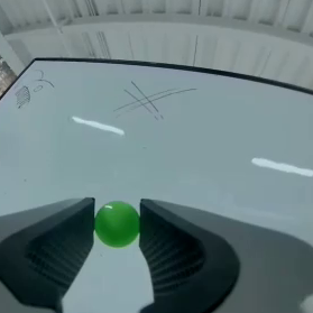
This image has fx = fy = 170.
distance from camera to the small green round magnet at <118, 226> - 11 cm.
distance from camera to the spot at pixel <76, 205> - 9 cm.
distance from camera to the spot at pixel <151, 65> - 50 cm.
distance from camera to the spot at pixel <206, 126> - 41 cm.
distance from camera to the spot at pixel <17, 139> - 41 cm.
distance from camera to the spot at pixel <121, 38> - 175 cm.
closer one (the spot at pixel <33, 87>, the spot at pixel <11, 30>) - The spot at pixel <33, 87>.
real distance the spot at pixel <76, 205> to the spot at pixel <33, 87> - 65 cm.
